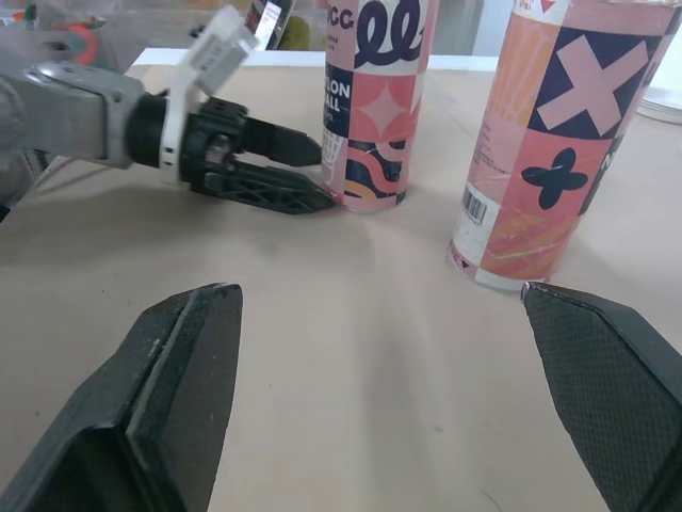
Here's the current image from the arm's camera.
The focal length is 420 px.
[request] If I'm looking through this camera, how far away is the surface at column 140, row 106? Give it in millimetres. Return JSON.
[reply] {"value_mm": 266}
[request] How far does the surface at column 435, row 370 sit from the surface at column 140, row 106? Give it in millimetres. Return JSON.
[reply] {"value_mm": 241}
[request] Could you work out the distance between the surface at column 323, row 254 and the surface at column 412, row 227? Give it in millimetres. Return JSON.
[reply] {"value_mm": 72}
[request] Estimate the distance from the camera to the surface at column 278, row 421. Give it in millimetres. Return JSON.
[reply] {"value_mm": 170}
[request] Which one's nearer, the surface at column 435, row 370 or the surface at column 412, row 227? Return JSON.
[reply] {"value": "surface at column 435, row 370"}
